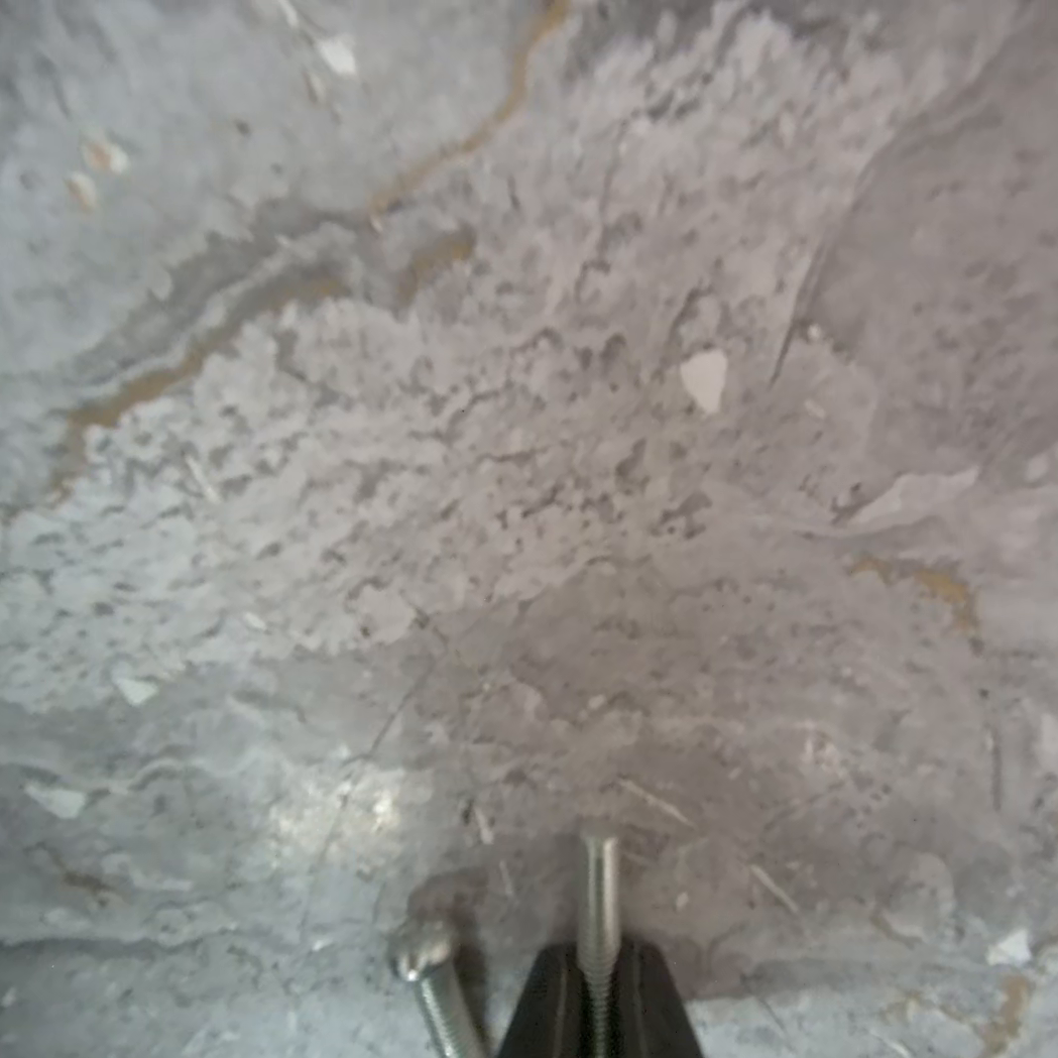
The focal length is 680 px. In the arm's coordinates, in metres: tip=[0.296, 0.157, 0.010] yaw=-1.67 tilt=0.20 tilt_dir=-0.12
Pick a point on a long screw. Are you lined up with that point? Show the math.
Long screw: at (599, 924)
Where the gripper would land: (609, 968)
Error right in the image ≈ -0.002 m
Error up in the image ≈ 0.010 m
Image right, in the arm's axes = (cos(yaw), sin(yaw)) = (cos(-1.67), sin(-1.67)) = (-0.099, -0.995)
Image up, in the arm's axes = (-sin(yaw), cos(yaw)) = (0.995, -0.099)
Move = error right × image right + error up × image up = -0.002 × (-0.099, -0.995) + 0.010 × (0.995, -0.099) = (0.010, 0.001) m
New position = tip + move = (0.296, 0.157) + (0.010, 0.001) = (0.306, 0.158) m
Length of the move = √(0.010² + 0.001²) = 0.010 m
Lined up (within 0.02 m)? 0.010 < 0.02, so yes
